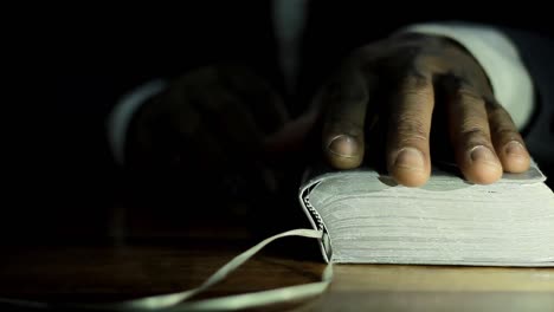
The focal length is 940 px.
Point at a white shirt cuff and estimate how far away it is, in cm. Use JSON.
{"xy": [493, 64], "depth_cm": 49.2}
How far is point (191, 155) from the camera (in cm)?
60.7
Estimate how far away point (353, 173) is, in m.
0.380
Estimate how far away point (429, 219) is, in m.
0.382
